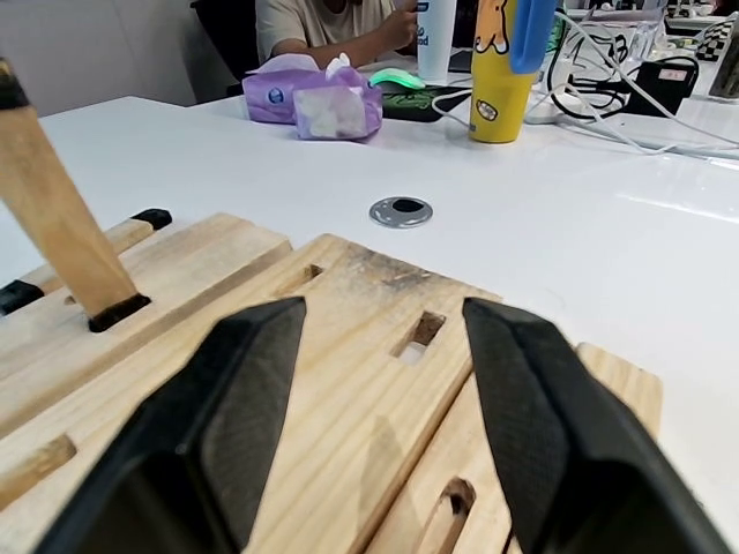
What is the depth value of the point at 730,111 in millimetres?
The point at 730,111 sits about 567 mm away.

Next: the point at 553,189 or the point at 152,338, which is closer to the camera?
The point at 152,338 is the nearer one.

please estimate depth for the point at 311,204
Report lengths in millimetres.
I'd estimate 340 mm.

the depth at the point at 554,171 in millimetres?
391 mm.

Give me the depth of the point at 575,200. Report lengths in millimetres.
Looks like 334 mm.

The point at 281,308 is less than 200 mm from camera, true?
Yes

